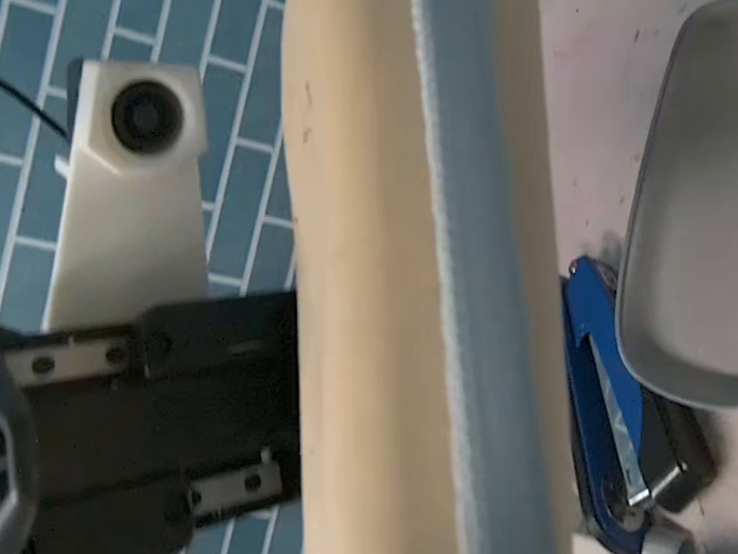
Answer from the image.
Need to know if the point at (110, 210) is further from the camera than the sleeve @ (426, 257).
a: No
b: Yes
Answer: b
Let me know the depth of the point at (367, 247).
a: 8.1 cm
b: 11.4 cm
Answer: a
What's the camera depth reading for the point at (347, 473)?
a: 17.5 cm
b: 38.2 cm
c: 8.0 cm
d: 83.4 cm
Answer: c
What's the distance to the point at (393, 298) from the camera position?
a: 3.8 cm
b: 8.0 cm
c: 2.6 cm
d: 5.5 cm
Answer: b
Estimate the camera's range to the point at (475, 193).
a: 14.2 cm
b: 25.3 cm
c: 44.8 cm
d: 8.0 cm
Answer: d
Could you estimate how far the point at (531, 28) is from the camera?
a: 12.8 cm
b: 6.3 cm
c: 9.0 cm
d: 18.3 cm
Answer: c
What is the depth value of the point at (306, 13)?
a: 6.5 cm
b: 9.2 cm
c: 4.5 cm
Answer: b
